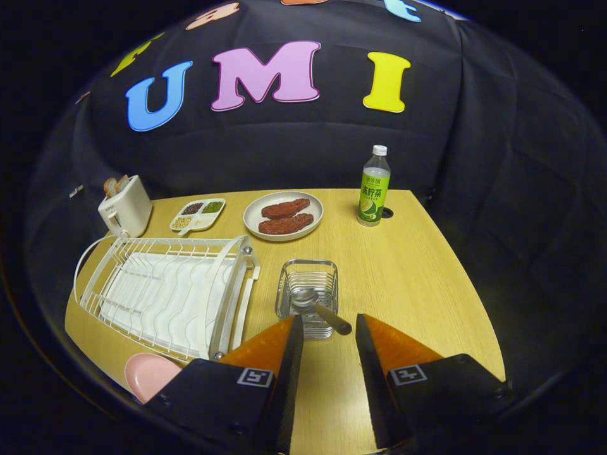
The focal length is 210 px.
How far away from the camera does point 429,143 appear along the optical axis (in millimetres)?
625

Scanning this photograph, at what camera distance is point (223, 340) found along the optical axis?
0.244 meters

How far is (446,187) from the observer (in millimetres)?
707

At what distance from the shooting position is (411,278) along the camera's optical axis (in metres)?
0.338

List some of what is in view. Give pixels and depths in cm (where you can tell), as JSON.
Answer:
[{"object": "divided snack tray", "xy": [198, 215], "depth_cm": 54.4}, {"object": "pink plate", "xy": [145, 374]}, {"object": "grey plate", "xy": [253, 219], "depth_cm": 52.2}, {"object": "white toaster", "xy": [125, 206]}, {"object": "wire basket", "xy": [309, 332]}, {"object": "white dish rack", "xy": [171, 294], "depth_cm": 32.1}]

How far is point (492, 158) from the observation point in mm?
446

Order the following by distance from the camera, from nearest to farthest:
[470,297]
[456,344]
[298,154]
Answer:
[456,344] < [470,297] < [298,154]

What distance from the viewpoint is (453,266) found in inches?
13.44

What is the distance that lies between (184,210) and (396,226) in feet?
2.019

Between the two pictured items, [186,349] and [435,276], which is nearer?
[186,349]

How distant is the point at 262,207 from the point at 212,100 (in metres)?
0.460

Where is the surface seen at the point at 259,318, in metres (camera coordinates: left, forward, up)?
(0.075, 0.298, -0.164)

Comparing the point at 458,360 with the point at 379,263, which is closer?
the point at 458,360

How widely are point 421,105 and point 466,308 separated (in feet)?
2.402

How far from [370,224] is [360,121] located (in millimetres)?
414

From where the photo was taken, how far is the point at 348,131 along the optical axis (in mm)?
608

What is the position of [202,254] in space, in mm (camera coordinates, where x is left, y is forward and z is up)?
(221, 407, -65)

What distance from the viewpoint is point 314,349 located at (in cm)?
24.3
